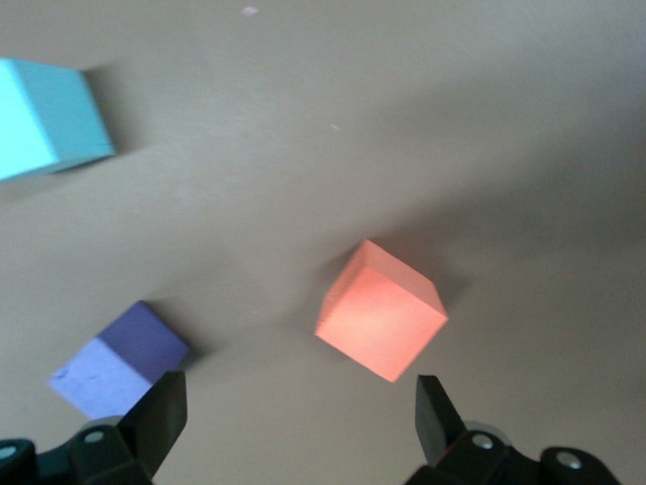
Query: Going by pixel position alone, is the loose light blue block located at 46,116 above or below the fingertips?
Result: above
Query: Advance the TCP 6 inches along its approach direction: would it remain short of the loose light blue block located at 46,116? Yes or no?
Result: no
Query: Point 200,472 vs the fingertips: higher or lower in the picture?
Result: lower
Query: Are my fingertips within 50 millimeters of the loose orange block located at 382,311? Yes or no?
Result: no
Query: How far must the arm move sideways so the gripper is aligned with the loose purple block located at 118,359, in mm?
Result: left: 136 millimeters
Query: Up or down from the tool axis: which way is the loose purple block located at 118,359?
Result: down
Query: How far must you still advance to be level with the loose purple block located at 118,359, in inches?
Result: 4.2 inches
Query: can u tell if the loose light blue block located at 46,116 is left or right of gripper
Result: left
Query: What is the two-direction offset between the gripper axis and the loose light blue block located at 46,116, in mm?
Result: left: 156 millimeters, up: 133 millimeters
